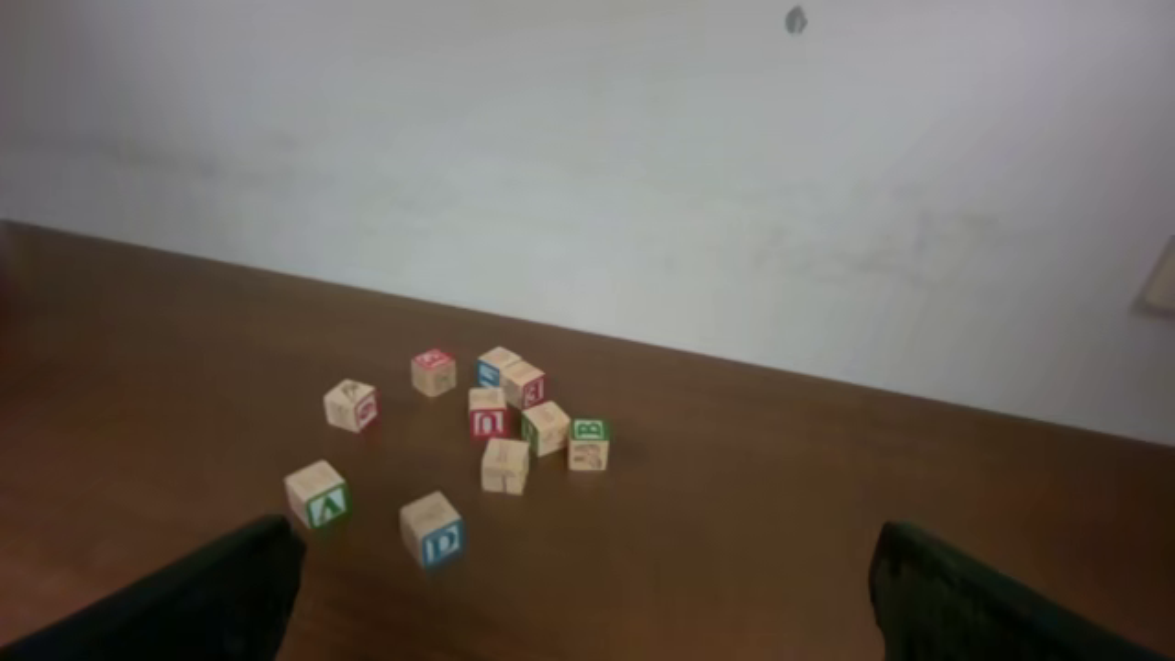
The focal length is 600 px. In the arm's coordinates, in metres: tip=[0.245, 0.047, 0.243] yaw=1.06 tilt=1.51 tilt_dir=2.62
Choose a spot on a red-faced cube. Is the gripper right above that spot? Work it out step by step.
Red-faced cube: pixel (487, 397)
Where the gripper would land: below the image
Offset right in the image ≈ -0.068 m
Offset up in the image ≈ 0.356 m
Image right, in the arm's axes = (cos(yaw), sin(yaw)) = (cos(1.06), sin(1.06)) = (0.489, 0.872)
Image up, in the arm's axes = (-sin(yaw), cos(yaw)) = (-0.872, 0.489)
Move = offset right · image right + offset up · image up = -0.068 · (0.489, 0.872) + 0.356 · (-0.872, 0.489) = (-0.344, 0.115) m
Goal = tip + move = (0.245, 0.047) + (-0.344, 0.115) = (-0.099, 0.162) m
Length of the move = √((-0.344)² + 0.115²) = 0.363 m
Lined up (within 0.02 m)? 0.363 ≥ 0.02, so no
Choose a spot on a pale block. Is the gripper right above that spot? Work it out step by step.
Pale block: pixel (544, 419)
Where the gripper would land: below the image
Offset right in the image ≈ -0.017 m
Offset up in the image ≈ 0.331 m
Image right, in the arm's axes = (cos(yaw), sin(yaw)) = (cos(1.06), sin(1.06)) = (0.489, 0.872)
Image up, in the arm's axes = (-sin(yaw), cos(yaw)) = (-0.872, 0.489)
Move = offset right · image right + offset up · image up = -0.017 · (0.489, 0.872) + 0.331 · (-0.872, 0.489) = (-0.297, 0.147) m
Goal = tip + move = (0.245, 0.047) + (-0.297, 0.147) = (-0.052, 0.194) m
Length of the move = √((-0.297)² + 0.147²) = 0.331 m
Lined up (within 0.02 m)? 0.331 ≥ 0.02, so no
